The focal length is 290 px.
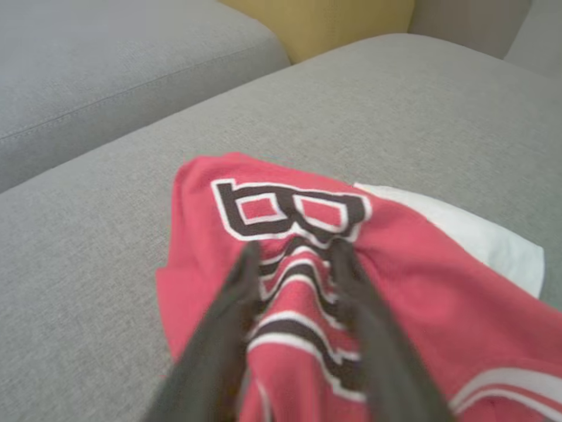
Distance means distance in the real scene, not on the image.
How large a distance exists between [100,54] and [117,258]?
1.444 ft

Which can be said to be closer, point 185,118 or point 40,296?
point 40,296

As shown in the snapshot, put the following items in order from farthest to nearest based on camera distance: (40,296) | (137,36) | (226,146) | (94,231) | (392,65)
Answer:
(137,36), (392,65), (226,146), (94,231), (40,296)

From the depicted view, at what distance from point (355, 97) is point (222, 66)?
30.1 centimetres

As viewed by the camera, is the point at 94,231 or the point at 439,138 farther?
the point at 439,138

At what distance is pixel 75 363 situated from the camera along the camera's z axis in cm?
14.7

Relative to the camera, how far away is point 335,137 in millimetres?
273

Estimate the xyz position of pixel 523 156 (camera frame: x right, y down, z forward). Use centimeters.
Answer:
(23.6, -5.3, 26.3)

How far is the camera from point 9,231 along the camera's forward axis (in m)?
0.212

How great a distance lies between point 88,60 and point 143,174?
348 mm

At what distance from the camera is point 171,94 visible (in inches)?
19.03

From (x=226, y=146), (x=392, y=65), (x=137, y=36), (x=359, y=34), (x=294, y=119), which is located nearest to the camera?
(x=226, y=146)

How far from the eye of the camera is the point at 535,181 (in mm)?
240

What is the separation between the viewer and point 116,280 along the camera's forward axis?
178 mm

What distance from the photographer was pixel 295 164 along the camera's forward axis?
0.807ft

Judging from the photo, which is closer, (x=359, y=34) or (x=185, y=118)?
(x=185, y=118)

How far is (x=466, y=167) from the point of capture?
0.814 ft

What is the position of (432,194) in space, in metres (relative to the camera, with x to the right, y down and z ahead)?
(0.122, -0.014, 0.226)

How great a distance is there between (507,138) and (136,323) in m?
0.366

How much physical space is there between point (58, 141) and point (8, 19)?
0.435 metres

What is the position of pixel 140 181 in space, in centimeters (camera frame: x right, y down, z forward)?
(-11.5, -2.4, 24.1)

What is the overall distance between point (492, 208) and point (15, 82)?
61.5 centimetres

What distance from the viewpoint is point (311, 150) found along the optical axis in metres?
0.260
